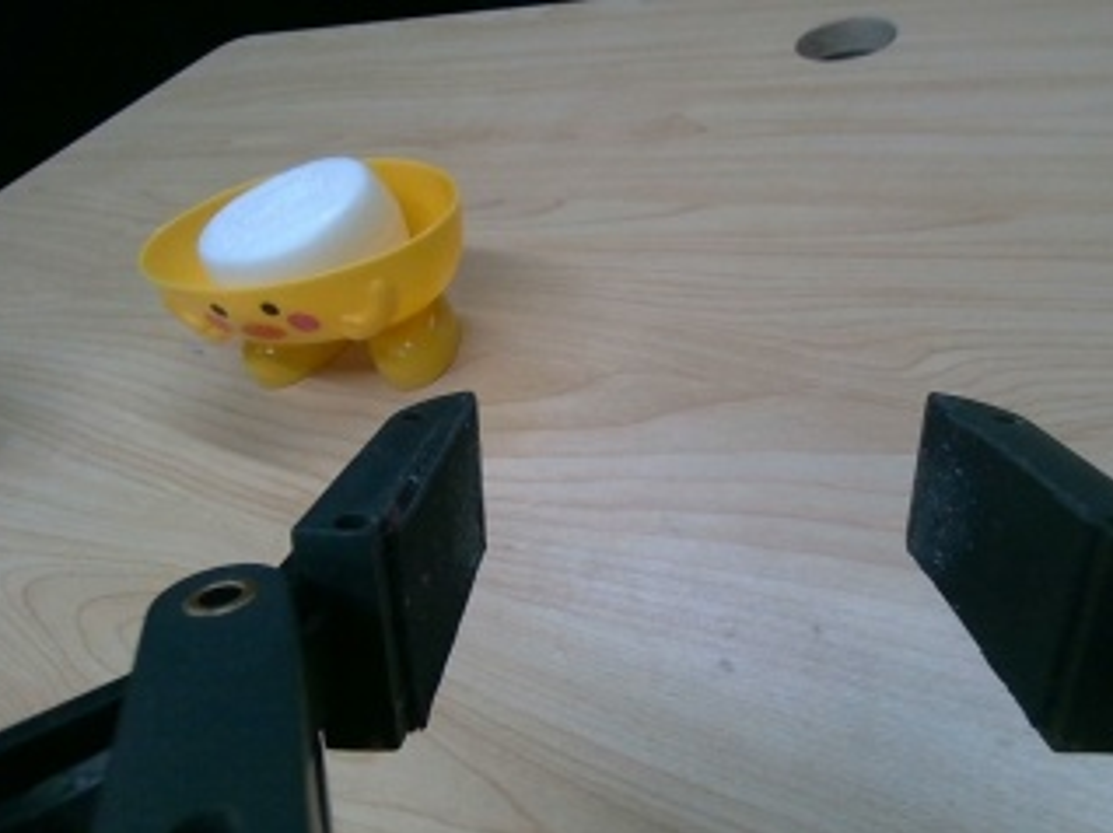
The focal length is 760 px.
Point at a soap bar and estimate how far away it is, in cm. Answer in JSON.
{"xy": [313, 218], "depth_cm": 24.0}
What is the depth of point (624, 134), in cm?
36.7
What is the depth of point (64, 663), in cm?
22.1
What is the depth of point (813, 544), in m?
0.192
